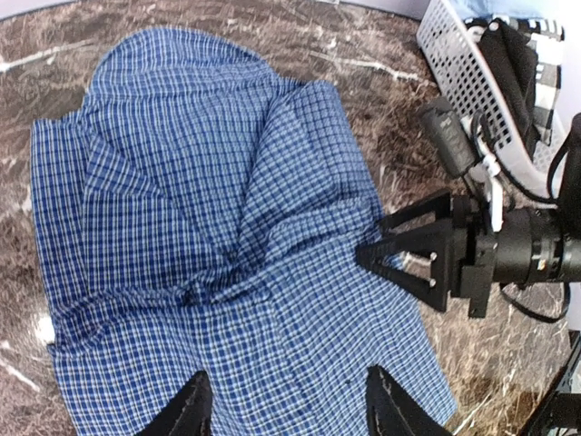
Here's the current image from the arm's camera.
Question: Figure out whether point x=209, y=255 or point x=176, y=357 is nearer the camera. Reply in plain English.
Answer: Of the two, point x=176, y=357 and point x=209, y=255, the one nearest the camera is point x=176, y=357.

Question: Not the pixel distance, the real one: how far is point x=199, y=343 from point x=375, y=48? Reply in plain English.
Answer: Point x=199, y=343 and point x=375, y=48 sit about 16 inches from each other.

Question: Looking at this photo, would you say point x=320, y=424 is nearer to the camera than point x=375, y=48? Write 1 for yes and 0 for no.
Answer: 1

Question: Is point x=538, y=233 less than 3 inches from the camera? Write 1 for yes and 0 for no.
Answer: 0

Question: Tell me if point x=199, y=343 is farther away than point x=284, y=237. Write 1 for yes and 0 for no.
Answer: 0

Question: Could you work out the distance between point x=209, y=255 and point x=320, y=424? Reply in plain English.
Answer: As the crow flies, point x=209, y=255 to point x=320, y=424 is 5 inches.

Question: How far apart are point x=284, y=237 and point x=176, y=357 in real space, point to point? Reply in plain English.
Answer: The distance separating point x=284, y=237 and point x=176, y=357 is roughly 4 inches.

